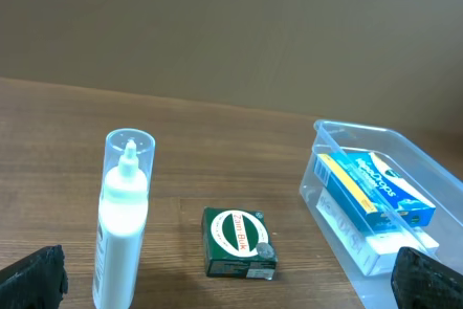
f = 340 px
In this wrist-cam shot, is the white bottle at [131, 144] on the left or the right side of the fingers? Left
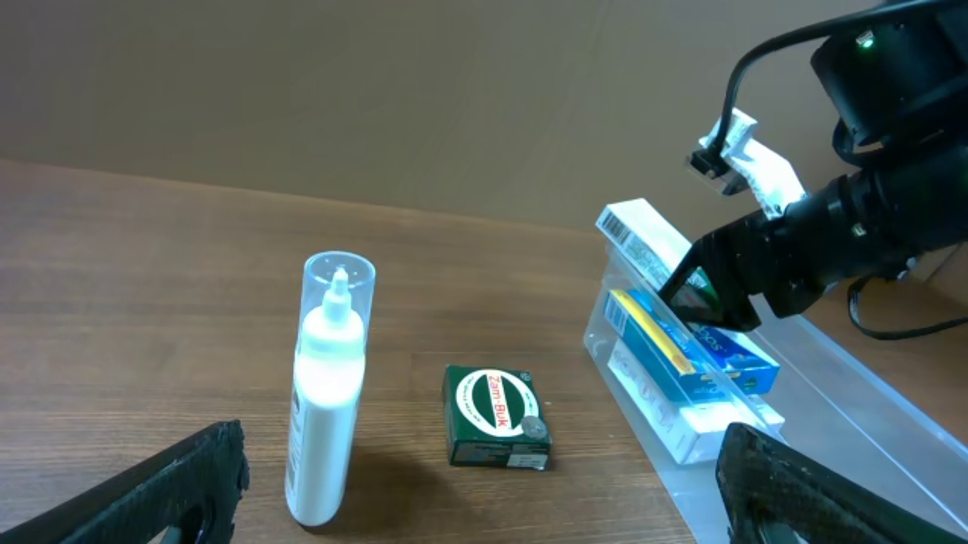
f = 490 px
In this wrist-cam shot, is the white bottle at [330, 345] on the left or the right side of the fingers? Left
